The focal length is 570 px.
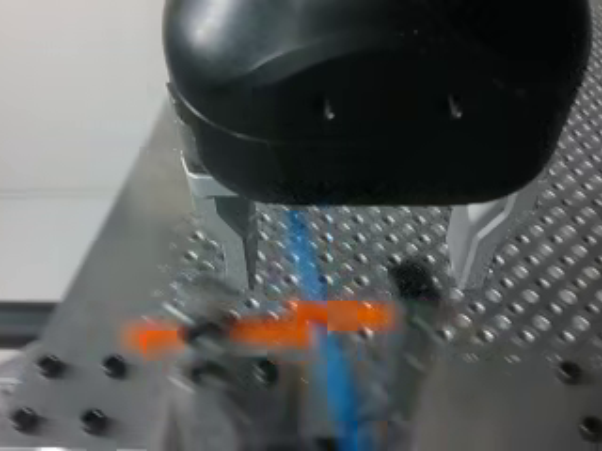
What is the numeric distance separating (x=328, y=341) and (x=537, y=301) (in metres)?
0.116

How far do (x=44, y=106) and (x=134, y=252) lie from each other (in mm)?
1275

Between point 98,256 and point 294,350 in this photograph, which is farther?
point 98,256

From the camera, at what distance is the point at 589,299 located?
0.307 meters

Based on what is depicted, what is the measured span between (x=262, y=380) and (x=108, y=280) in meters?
0.118

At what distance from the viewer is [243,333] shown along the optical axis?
28.8cm

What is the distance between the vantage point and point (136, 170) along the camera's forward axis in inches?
16.62

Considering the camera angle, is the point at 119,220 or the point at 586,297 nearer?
the point at 586,297

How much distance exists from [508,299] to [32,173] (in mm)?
1537

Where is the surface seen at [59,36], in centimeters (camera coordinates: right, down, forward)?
(-55.6, -43.5, 134.1)

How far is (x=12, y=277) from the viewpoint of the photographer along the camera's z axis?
134.8 cm

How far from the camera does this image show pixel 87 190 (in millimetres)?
1612

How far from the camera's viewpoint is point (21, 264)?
4.544ft

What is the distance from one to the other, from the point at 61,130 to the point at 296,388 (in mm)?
1417

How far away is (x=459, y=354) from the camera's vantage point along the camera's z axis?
27.7 cm

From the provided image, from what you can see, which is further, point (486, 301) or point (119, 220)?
point (119, 220)

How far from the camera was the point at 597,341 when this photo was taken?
282mm

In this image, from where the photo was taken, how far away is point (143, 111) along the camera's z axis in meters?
1.456

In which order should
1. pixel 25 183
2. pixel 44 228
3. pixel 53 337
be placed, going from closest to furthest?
pixel 53 337 < pixel 44 228 < pixel 25 183

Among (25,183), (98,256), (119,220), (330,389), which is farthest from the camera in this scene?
(25,183)

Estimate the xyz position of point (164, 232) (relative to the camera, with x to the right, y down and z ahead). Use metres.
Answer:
(-0.086, 0.004, 0.360)

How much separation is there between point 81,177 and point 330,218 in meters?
1.367

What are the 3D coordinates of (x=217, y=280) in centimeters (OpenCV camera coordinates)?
(-4.7, 3.1, 32.2)
